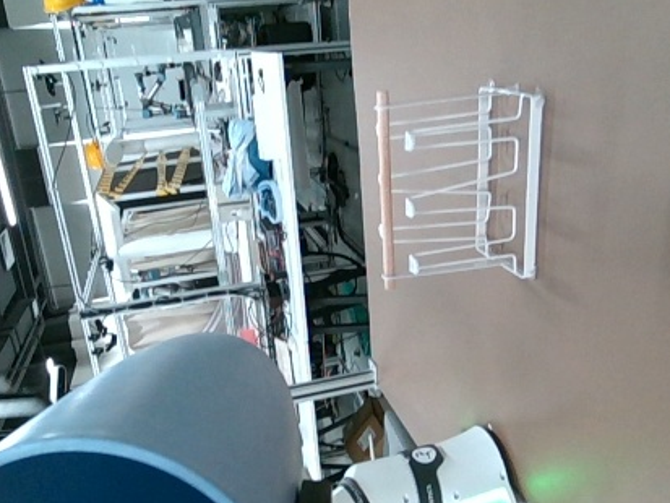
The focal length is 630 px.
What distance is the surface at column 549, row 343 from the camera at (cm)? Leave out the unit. 79.6
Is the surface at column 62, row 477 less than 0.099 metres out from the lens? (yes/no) no
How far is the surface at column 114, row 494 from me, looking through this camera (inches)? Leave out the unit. 7.0
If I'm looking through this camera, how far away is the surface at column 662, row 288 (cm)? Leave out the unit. 58.7
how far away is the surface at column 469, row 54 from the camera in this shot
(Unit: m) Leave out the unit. 0.904
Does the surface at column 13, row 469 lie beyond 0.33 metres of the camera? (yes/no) no
